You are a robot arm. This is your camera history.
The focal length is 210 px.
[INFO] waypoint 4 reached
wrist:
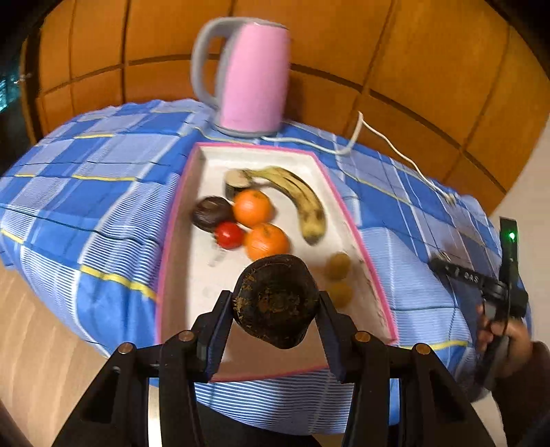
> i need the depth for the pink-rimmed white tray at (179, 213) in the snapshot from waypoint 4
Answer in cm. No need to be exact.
About 19 cm.
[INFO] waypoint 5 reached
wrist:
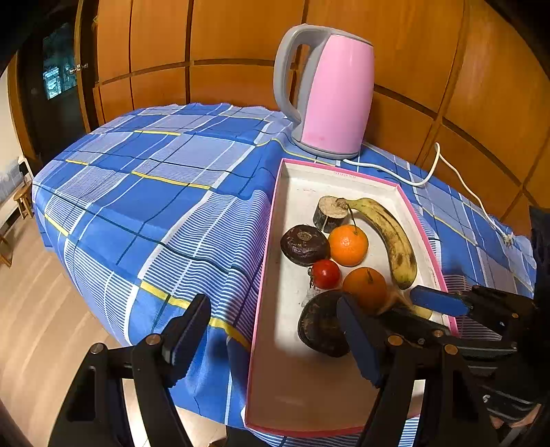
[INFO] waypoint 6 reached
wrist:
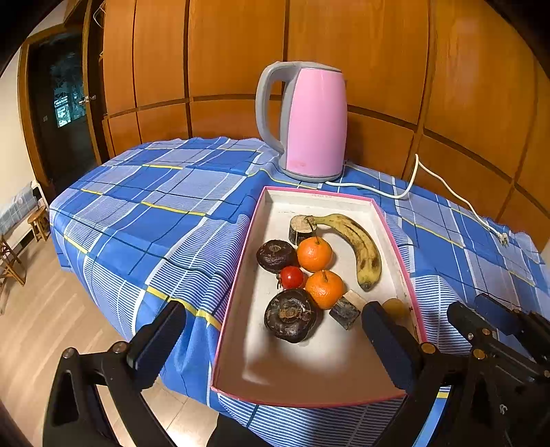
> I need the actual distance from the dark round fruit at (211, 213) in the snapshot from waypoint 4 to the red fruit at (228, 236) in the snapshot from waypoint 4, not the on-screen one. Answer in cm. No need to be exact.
Around 3 cm.
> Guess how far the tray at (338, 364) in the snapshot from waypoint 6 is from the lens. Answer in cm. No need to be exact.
Approximately 16 cm.
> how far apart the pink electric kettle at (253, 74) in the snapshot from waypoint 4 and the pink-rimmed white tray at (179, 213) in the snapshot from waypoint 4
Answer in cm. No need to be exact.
roughly 27 cm
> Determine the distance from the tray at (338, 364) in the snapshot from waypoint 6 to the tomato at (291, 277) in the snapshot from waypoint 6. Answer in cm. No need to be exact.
The distance is about 10 cm.
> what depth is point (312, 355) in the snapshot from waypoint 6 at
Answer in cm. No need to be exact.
The depth is 17 cm.
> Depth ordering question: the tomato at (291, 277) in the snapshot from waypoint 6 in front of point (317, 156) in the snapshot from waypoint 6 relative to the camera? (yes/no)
yes
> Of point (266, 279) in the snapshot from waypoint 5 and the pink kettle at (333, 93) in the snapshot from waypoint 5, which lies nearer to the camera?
Going with point (266, 279) in the snapshot from waypoint 5.
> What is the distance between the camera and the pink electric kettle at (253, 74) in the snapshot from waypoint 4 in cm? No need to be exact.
Roughly 28 cm from the viewpoint.
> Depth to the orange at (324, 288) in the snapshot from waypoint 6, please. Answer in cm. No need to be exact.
Its depth is about 19 cm.
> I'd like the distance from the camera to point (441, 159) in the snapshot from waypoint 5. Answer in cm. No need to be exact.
Around 39 cm.
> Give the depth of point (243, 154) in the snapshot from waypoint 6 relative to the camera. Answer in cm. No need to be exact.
About 53 cm from the camera.
